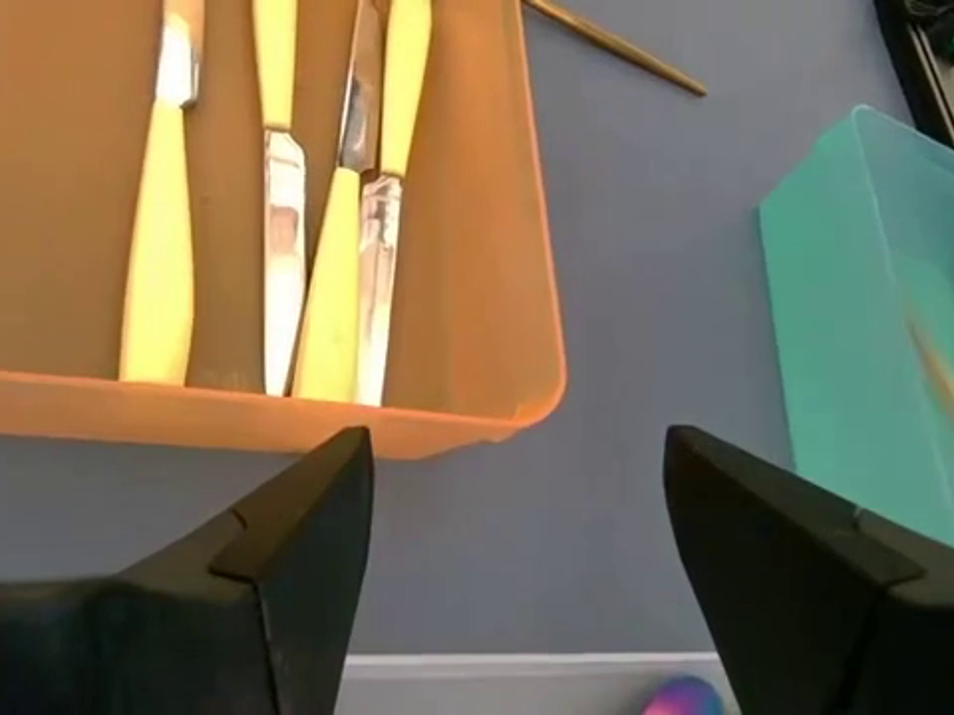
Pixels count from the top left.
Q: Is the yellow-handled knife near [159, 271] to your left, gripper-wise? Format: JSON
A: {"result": true}
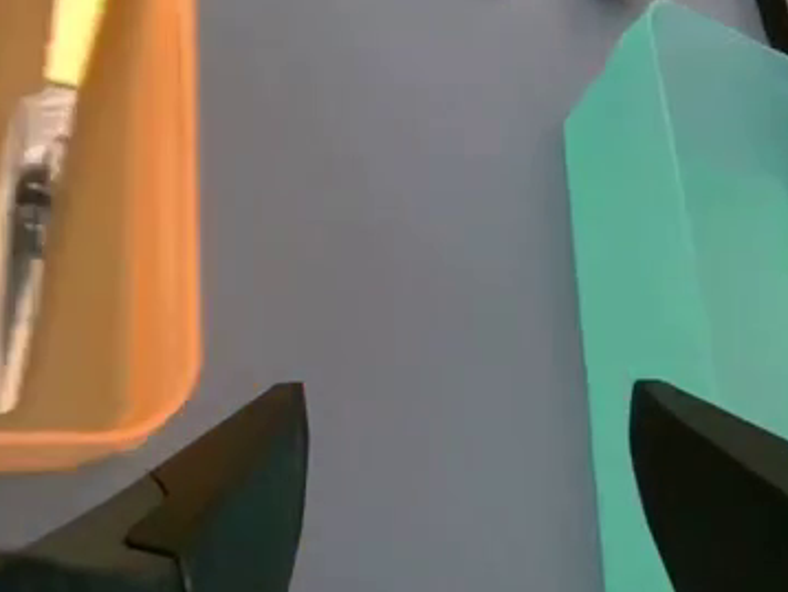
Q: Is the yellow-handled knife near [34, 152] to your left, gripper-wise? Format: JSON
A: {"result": true}
